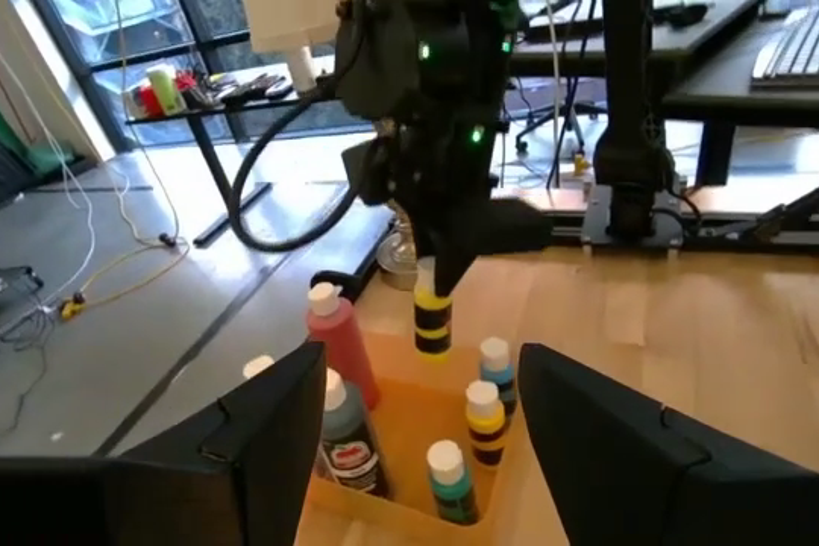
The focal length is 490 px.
The side-to-side move that centers the gripper on the tall pink bottle is 0.054 meters to the left.
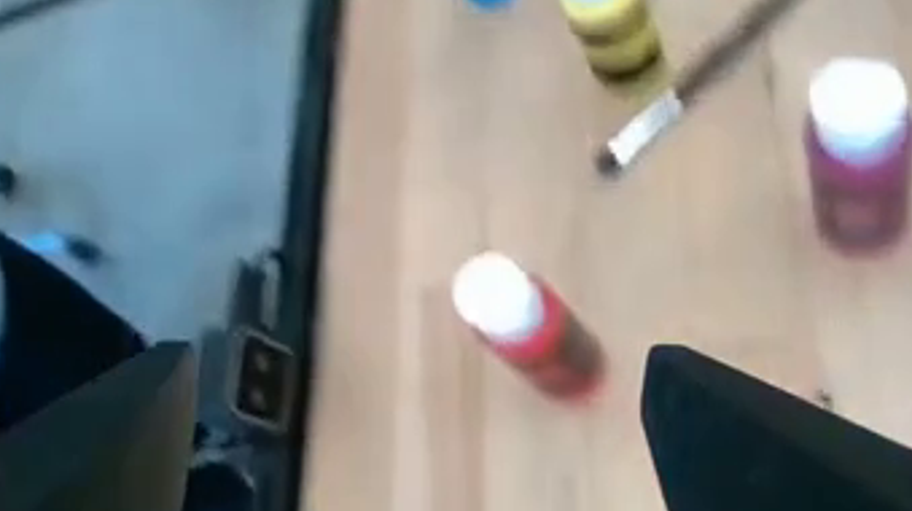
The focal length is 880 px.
The side-to-side move that centers the gripper on the pink bottle located at (862, 133) is 0.153 meters to the right.
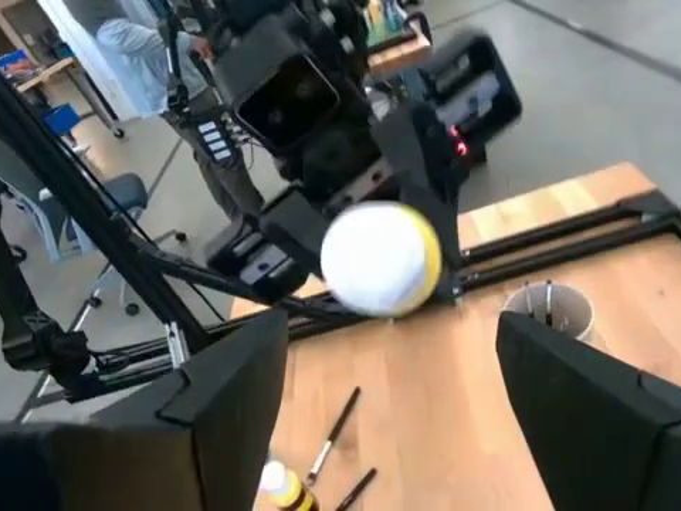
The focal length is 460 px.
The side-to-side move that centers the gripper on the white cup is 0.214 meters to the right.
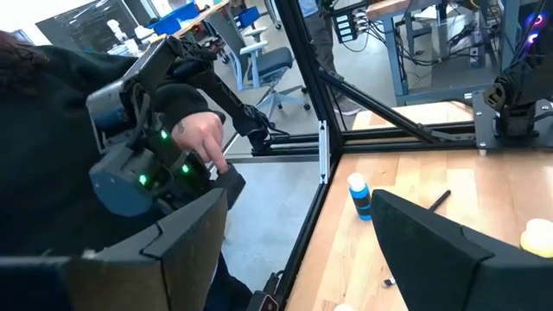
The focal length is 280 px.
The side-to-side move that centers the gripper on the white cap located at (356, 180) is 0.136 meters to the right.
